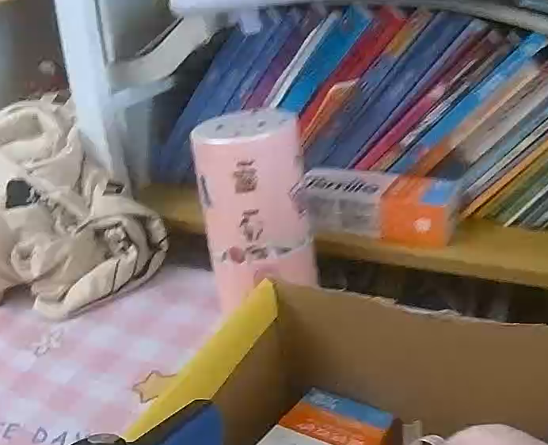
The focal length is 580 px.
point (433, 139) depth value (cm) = 50.8
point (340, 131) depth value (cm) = 55.4
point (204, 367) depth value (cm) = 27.7
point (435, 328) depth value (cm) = 28.6
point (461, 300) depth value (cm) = 49.0
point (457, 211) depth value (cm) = 50.2
